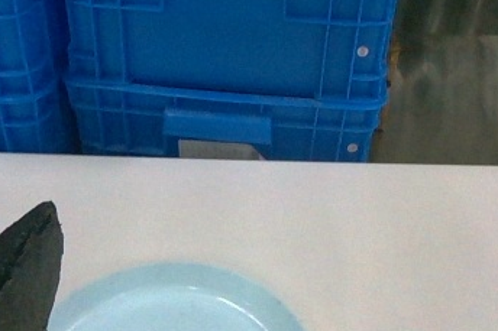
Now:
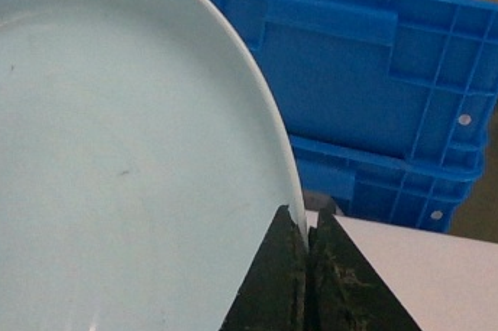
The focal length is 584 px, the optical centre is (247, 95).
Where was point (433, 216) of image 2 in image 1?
[349, 148]
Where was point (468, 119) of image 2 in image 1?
[365, 50]
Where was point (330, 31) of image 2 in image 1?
out of view
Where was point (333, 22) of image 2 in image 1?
out of view
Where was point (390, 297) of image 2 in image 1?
on the gripper
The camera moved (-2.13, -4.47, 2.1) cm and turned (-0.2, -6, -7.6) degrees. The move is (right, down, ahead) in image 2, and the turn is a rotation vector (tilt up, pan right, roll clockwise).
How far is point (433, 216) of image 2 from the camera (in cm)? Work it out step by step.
In image 1: (349, 148)
Lens distortion: small
Corrected for the turn = (349, 148) rotated by (0.2, 6, 7.6) degrees = (405, 165)
Parallax in y = 165 − 216 = -51 px
Pixels from centre = 165 − 95 = 70 px
Depth = (focal length × move down − pixels from centre × move ahead) / parallax = (584 × (-4.47) − 70 × 2.1) / (-51) = (-2610.48 − 147) / (-51) = -2757.48 / (-51) = 54.1 cm
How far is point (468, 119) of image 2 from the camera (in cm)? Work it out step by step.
In image 1: (365, 50)
Lens distortion: small
Corrected for the turn = (365, 50) rotated by (0.2, 6, 7.6) degrees = (435, 67)
Parallax in y = 67 − 119 = -52 px
Pixels from centre = 67 − 95 = -28 px
Depth = (focal length × move down − pixels from centre × move ahead) / parallax = (584 × (-4.47) − (-28) × 2.1) / (-52) = (-2610.48 − (-58.8)) / (-52) = -2551.68 / (-52) = 49.1 cm
